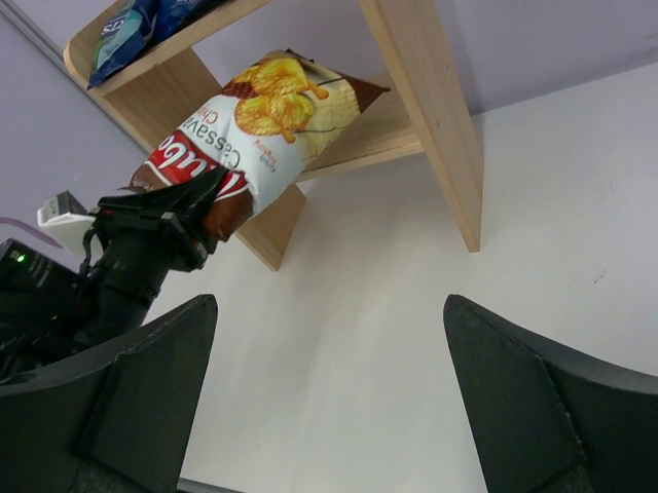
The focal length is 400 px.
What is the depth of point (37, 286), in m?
0.29
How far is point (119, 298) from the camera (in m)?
0.34
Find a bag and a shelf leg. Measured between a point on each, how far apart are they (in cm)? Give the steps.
Bag: pixel (270, 122), depth ≈ 41.0 cm
Shelf leg: pixel (405, 26), depth ≈ 40.7 cm
Gap in the image plane ≈ 16.9 cm
Depth gap = 41.0 − 40.7 = 0.3 cm
Total distance = √(gap in the image plane² + depth gap²) = √(16.9² + 0.3²) = 16.9 cm
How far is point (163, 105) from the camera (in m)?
0.60
